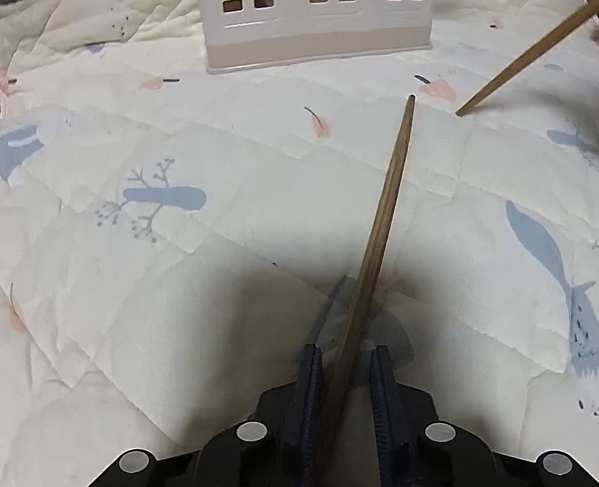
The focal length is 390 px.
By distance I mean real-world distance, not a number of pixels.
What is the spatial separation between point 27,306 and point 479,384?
0.191 meters

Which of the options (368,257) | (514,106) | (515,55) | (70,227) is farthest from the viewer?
(515,55)

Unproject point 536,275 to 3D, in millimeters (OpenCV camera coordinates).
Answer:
(99, 13, 140)

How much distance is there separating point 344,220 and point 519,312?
8.3 centimetres

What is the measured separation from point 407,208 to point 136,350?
129 millimetres

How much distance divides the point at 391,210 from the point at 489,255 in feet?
0.157

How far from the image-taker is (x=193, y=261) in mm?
156

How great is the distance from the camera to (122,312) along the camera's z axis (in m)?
0.142

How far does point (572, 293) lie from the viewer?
132 mm

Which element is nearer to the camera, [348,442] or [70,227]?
[348,442]

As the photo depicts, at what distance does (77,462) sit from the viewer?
0.102 m

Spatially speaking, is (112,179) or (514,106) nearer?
(112,179)

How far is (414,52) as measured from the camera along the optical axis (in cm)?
28.4

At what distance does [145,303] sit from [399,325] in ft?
0.322

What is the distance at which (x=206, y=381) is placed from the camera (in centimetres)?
12.2

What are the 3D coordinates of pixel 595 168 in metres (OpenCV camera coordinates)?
(0.182, -0.050, 0.185)

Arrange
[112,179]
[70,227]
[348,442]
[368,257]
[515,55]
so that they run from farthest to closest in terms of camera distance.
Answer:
[515,55] > [112,179] > [70,227] > [368,257] > [348,442]

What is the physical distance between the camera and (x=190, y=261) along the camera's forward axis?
156 mm

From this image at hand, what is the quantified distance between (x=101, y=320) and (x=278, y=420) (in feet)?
0.311

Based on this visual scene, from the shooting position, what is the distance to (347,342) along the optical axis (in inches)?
5.06

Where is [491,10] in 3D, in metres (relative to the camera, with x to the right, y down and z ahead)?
(0.218, -0.283, 0.356)

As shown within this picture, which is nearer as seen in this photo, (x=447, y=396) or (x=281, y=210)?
(x=447, y=396)

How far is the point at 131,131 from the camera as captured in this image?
0.225 m
